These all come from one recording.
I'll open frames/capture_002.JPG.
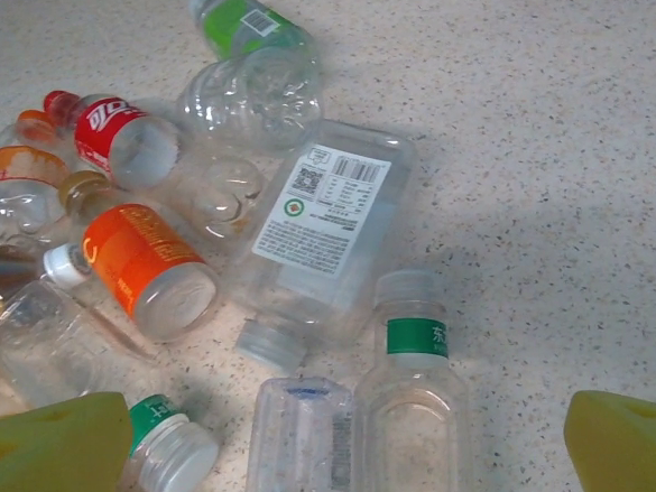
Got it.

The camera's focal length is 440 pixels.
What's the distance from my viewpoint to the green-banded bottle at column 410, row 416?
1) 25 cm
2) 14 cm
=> 1
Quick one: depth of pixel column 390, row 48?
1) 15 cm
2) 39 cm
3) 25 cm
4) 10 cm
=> 2
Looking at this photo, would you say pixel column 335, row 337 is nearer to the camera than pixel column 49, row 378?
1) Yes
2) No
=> 1
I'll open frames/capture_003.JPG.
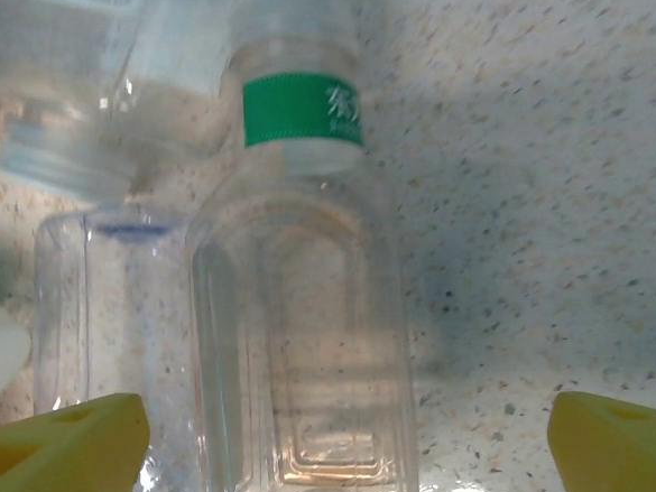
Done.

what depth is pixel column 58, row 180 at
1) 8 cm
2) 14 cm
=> 2
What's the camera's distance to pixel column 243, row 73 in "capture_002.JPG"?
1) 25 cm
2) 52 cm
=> 1
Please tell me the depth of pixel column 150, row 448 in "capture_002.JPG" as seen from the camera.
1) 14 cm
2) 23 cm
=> 2
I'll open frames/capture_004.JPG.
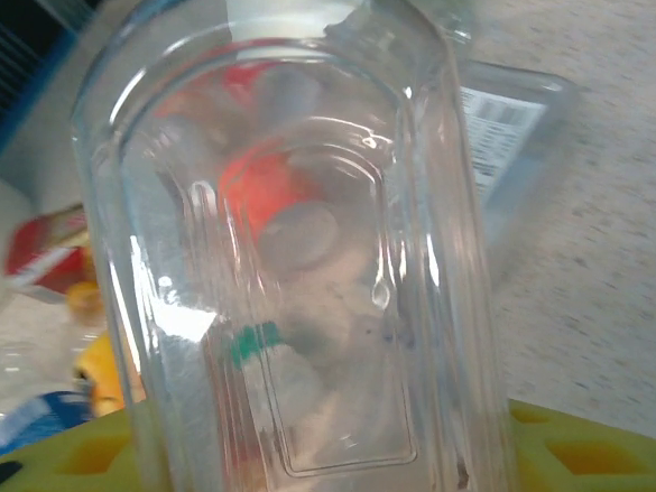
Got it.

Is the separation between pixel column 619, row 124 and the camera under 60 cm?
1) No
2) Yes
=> 2
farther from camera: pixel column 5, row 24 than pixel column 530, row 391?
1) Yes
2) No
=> 1
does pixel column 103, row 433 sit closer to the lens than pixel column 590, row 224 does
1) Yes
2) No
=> 1
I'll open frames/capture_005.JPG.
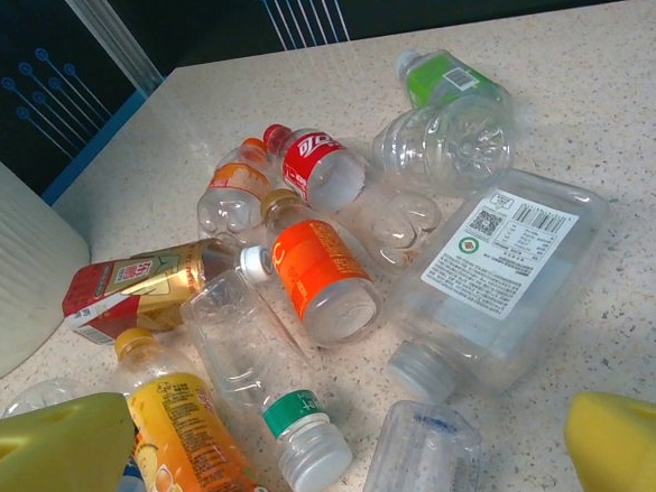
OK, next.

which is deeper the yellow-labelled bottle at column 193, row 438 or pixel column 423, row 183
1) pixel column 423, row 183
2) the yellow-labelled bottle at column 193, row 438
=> 1
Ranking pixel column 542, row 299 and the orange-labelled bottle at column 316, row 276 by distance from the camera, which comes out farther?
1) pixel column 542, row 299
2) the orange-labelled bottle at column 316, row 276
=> 2
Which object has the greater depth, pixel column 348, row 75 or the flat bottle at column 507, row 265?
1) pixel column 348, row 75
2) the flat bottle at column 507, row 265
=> 1
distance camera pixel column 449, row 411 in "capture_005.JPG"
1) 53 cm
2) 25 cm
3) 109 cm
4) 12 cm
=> 2
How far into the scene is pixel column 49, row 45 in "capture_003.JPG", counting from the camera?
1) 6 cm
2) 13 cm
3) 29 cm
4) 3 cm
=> 2
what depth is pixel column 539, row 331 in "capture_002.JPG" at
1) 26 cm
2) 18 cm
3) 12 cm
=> 1
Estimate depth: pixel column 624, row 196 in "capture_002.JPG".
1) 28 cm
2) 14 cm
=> 1
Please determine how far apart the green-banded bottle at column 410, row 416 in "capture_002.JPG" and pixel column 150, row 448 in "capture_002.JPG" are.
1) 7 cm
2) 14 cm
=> 2
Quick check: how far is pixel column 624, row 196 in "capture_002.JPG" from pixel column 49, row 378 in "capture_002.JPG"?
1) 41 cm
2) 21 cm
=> 1
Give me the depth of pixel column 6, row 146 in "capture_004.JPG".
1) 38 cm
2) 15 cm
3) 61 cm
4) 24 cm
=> 3
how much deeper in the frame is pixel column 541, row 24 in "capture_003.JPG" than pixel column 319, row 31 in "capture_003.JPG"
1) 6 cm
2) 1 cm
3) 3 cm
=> 3
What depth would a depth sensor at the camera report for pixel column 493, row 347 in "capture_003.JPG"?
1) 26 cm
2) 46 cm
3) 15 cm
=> 3
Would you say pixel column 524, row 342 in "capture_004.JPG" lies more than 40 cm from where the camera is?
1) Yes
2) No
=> 2
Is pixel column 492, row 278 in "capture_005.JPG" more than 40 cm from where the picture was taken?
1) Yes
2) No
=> 2
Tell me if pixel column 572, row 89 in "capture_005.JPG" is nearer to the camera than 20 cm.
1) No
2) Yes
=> 1
